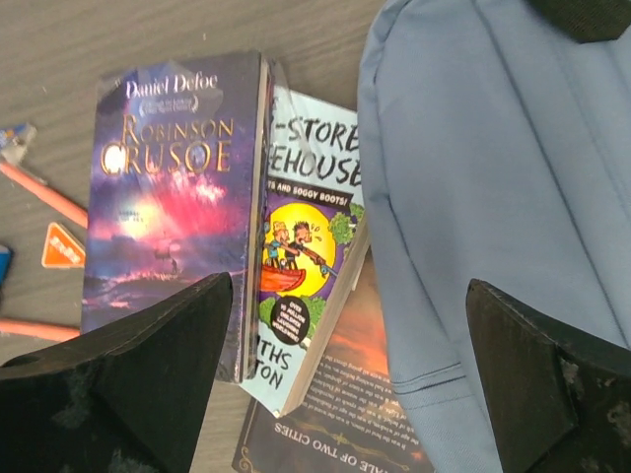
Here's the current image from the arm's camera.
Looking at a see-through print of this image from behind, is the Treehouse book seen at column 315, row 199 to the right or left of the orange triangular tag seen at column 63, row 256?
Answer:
Left
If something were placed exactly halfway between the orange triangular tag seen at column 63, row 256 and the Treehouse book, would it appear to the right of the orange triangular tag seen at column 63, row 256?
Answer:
Yes
